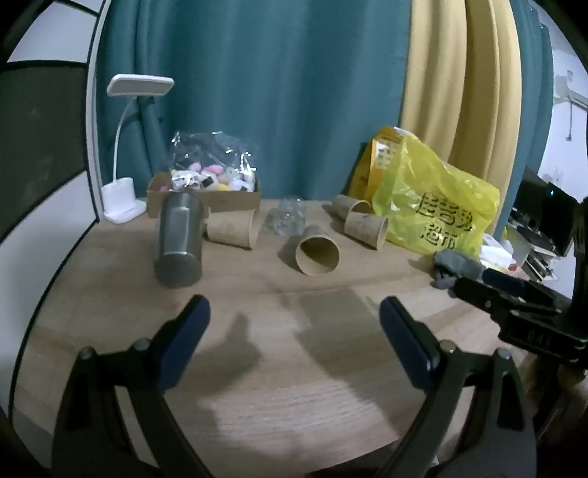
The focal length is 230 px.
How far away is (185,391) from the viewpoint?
0.565 feet

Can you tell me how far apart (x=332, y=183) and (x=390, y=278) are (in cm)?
33.9

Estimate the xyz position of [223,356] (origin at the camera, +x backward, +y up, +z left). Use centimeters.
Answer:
(-22.0, -13.3, 7.9)

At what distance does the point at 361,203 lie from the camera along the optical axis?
20.29 inches

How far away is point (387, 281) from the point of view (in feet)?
1.24

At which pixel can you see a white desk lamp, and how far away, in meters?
(122, 198), 0.407 meters

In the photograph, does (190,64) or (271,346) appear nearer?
(271,346)

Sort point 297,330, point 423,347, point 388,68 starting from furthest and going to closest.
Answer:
1. point 388,68
2. point 297,330
3. point 423,347

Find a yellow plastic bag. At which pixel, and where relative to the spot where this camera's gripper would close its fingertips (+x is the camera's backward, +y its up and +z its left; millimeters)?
(433, 206), offset (-332, 112, -335)

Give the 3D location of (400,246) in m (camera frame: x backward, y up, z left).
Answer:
(-0.489, -0.019, -0.253)

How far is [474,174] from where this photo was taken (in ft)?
1.95

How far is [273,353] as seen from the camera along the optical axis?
23.7cm

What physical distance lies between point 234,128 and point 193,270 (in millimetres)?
373

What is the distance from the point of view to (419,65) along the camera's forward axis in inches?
18.08

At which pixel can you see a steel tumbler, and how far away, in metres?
[179, 245], 0.270 metres

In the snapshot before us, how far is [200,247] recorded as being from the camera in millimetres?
309

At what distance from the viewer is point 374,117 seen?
540 millimetres

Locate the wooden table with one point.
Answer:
(257, 386)

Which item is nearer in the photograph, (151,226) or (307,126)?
(151,226)

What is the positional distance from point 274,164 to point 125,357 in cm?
58.2

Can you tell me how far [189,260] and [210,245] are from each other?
0.13 metres
